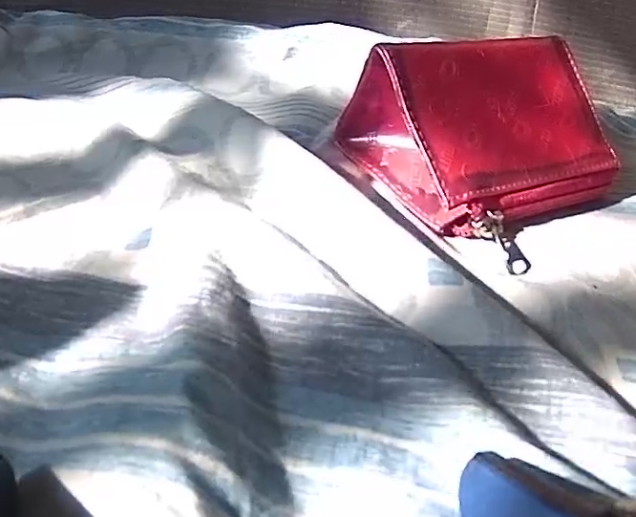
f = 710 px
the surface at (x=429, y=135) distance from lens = 9.1in
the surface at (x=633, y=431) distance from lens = 6.2in
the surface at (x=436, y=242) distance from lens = 8.9in
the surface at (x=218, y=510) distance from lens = 5.1in
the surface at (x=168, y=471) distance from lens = 5.3in
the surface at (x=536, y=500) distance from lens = 4.2in
